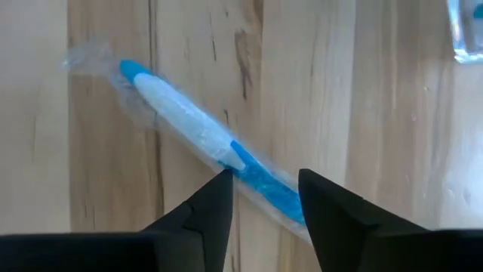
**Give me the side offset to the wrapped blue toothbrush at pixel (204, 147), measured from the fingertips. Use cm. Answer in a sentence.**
The left-right offset of the wrapped blue toothbrush at pixel (204, 147) with respect to the end effector is 3 cm left.

